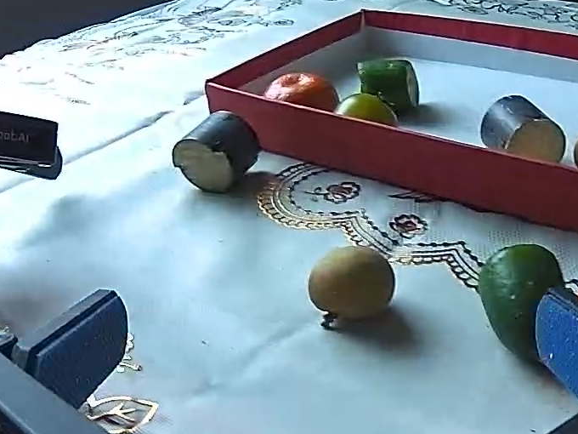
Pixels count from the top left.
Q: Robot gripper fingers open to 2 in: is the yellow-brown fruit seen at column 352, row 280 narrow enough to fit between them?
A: Yep.
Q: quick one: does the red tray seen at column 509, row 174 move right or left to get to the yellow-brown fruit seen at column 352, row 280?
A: left
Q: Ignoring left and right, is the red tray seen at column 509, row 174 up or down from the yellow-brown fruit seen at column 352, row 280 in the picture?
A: up
